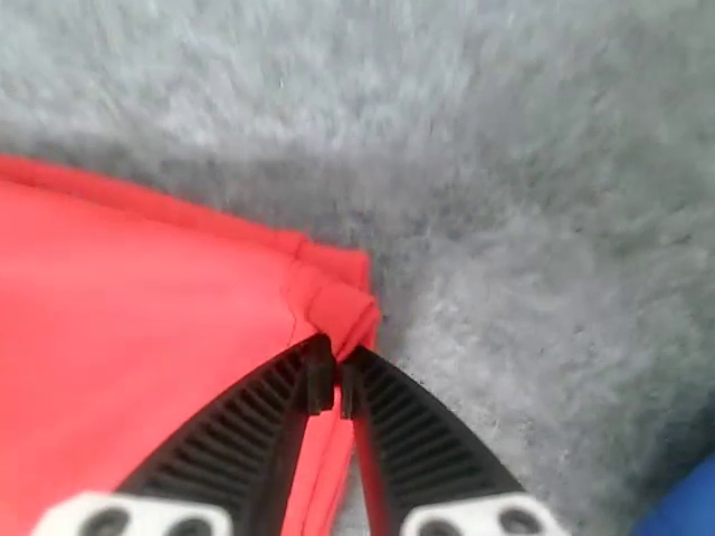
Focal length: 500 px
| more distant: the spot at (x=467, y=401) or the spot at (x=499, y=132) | The spot at (x=467, y=401) |
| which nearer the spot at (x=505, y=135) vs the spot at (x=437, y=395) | The spot at (x=505, y=135) |
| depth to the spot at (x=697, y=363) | 17.0 centimetres |
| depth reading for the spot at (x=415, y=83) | 14.4 centimetres |
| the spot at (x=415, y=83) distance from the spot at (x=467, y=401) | 10.7 centimetres |
